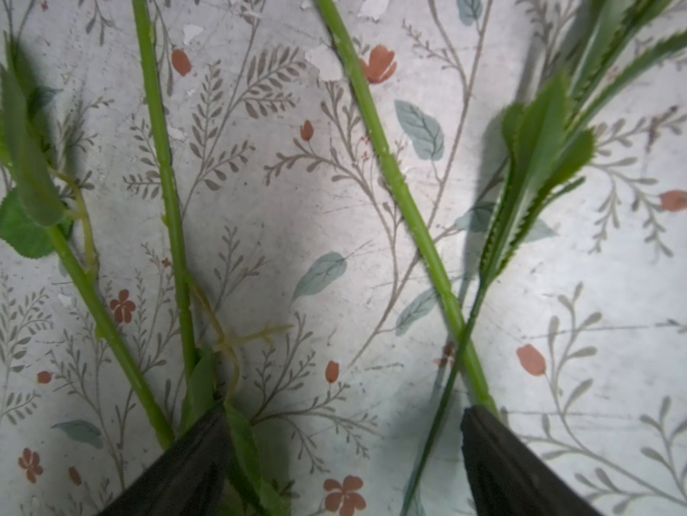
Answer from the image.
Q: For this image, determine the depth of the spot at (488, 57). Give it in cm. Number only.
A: 9.4
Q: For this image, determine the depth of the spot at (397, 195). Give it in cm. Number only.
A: 10.1
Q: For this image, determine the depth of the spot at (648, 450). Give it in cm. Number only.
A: 9.3
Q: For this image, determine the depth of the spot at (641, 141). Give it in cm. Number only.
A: 8.7
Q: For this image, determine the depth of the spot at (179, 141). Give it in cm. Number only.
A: 11.9
